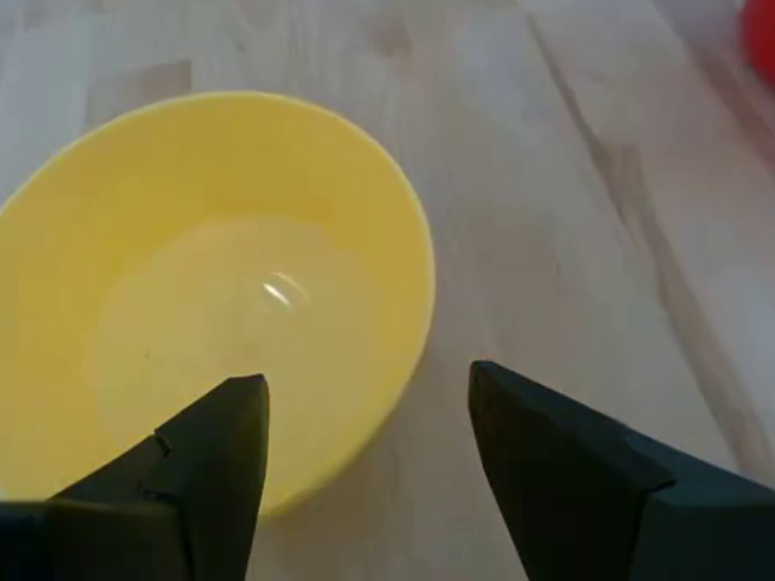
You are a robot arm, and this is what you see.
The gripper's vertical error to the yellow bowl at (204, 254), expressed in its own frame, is 0.5 centimetres up.
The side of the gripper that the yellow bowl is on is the left.
